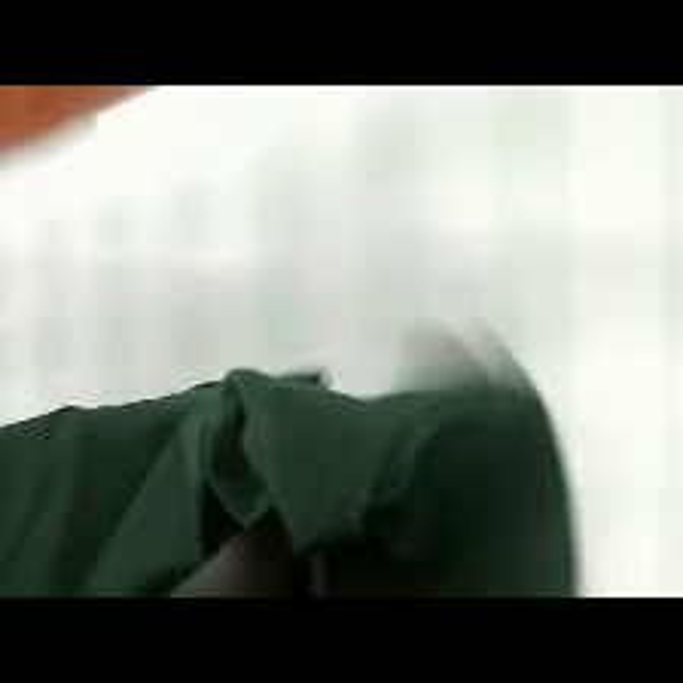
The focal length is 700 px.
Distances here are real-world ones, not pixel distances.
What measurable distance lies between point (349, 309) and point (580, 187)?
13.2 centimetres

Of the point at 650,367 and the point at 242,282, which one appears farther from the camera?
the point at 242,282

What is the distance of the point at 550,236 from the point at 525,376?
66 millimetres

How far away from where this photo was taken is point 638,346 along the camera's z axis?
0.308 m

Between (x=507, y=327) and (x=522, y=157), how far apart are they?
0.080m

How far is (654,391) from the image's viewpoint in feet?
1.004

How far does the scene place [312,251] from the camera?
398 millimetres

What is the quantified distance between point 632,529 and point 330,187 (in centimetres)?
22.9

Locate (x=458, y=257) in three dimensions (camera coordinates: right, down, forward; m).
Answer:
(0.081, -0.061, 0.350)

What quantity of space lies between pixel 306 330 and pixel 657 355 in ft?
0.594

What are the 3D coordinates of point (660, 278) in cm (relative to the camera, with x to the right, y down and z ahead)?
(15.7, -4.3, 30.2)

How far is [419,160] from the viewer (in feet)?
1.158

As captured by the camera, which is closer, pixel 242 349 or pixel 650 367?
pixel 650 367

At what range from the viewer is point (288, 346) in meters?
0.410

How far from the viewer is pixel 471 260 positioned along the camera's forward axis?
1.138ft

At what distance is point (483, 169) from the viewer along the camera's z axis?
13.18 inches

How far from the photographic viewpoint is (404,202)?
0.362 m

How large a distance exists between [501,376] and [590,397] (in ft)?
0.135

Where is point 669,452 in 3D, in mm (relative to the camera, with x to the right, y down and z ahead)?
(164, 32, 309)

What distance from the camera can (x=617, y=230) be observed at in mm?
306
